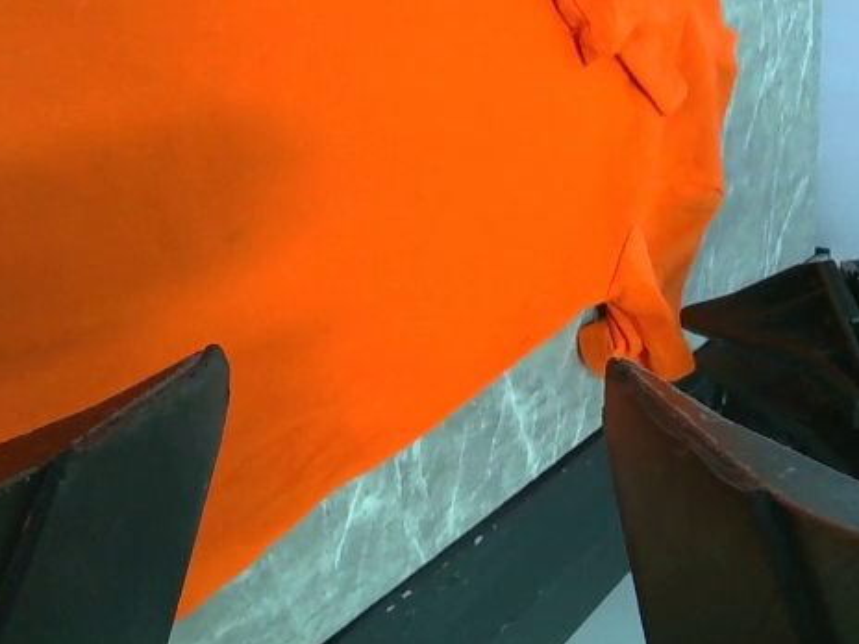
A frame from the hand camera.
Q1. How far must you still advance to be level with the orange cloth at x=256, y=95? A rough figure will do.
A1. Something like 13 centimetres.

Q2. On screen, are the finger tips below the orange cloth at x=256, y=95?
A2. Yes.

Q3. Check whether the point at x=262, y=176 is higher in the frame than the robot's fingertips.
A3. Yes.

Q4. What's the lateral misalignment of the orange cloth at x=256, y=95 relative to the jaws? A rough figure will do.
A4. About 6 centimetres left.

